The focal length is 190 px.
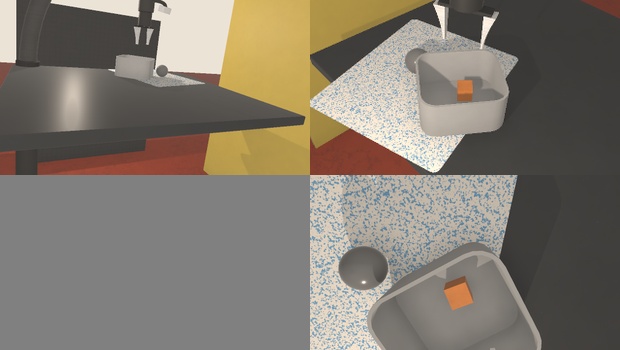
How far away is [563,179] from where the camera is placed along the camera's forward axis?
0.847ft

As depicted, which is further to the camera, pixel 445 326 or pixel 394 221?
pixel 445 326

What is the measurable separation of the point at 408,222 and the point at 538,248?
0.19 metres

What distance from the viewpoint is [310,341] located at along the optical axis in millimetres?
302

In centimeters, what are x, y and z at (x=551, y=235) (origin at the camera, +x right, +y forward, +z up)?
(12.2, 27.4, 3.8)

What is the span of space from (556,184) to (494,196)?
8.5 cm

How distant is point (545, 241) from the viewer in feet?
0.90

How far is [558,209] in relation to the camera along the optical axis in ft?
0.87

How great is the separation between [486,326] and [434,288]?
100mm

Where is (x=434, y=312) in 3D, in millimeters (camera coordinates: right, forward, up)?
(-46, 292, -76)

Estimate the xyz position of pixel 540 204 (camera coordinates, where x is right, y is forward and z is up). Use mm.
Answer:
(103, 265, 79)

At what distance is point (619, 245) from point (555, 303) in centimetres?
12.3

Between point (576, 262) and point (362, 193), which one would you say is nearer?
point (362, 193)

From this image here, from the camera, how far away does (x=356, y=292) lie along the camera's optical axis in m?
0.29

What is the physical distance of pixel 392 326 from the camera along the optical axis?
0.25m

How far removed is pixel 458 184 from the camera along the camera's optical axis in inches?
10.10

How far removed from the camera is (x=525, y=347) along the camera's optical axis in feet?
0.79

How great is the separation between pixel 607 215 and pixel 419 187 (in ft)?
0.86

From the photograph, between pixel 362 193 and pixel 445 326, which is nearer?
pixel 362 193

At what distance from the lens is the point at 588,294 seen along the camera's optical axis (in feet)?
0.96

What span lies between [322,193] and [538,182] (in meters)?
0.29
